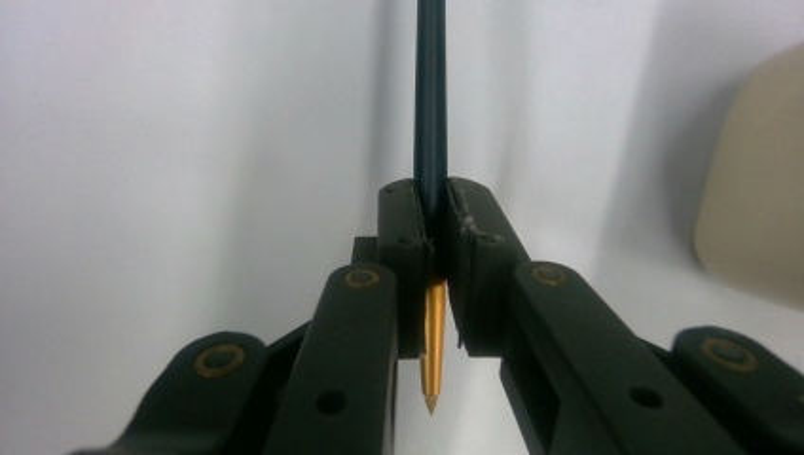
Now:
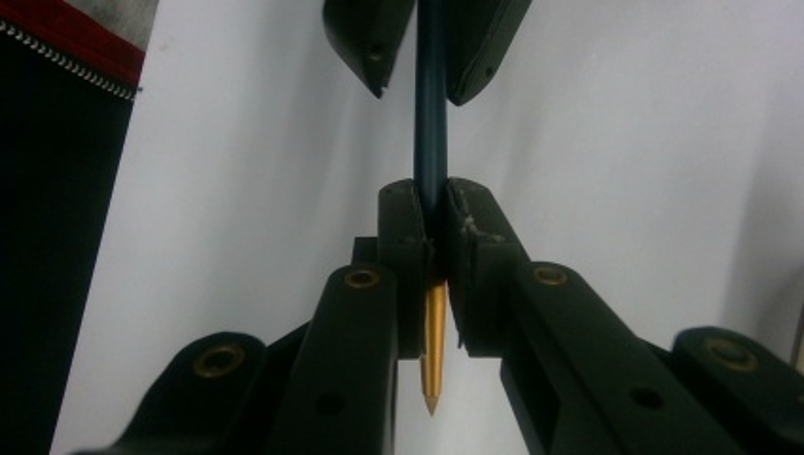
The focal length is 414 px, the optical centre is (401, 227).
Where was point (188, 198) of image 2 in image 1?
[43, 60]
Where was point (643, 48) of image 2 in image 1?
out of view
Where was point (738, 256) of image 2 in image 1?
[643, 87]
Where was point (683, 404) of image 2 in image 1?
on the gripper
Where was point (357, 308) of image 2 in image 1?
on the gripper
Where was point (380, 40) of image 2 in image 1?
moved
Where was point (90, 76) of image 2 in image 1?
out of view
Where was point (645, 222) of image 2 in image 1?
[535, 54]
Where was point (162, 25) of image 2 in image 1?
out of view
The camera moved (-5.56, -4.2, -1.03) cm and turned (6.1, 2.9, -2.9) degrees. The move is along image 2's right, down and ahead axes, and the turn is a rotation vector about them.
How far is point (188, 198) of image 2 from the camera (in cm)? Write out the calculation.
Match in image 1: (43, 60)
Lens distortion: small
With the camera's turn undone = (43, 60) rotated by (-6.1, -2.9, 2.9) degrees = (28, 85)
Shift in x = 28 - 188 = -160 px
Pixels from centre = 28 - 401 = -373 px
Depth = (focal length · move right - pixels from centre · move ahead) / shift = (414 · (-5.56) - (-373) · (-1.03)) / (-160) = (-2301.84 - 384.19) / (-160) = -2686.03 / (-160) = 16.8 cm
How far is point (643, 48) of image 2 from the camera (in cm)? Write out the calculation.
Match in image 1: out of view, so can't triangulate
Depth by eye ≈ 16.9 cm
